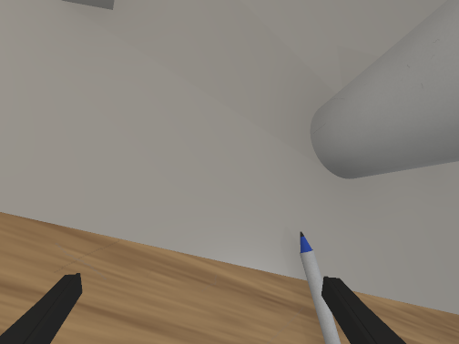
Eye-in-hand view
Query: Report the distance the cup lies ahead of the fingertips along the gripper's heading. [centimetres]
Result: 4.5 centimeters
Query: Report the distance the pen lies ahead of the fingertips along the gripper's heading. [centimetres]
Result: 4.8 centimeters
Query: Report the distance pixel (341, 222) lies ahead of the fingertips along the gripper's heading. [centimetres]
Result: 8.7 centimeters
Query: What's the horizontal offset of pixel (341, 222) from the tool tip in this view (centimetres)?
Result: Right 7.9 centimeters
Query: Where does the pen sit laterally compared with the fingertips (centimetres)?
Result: Right 6.3 centimeters
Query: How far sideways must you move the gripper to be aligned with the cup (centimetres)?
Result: Right 8.3 centimeters
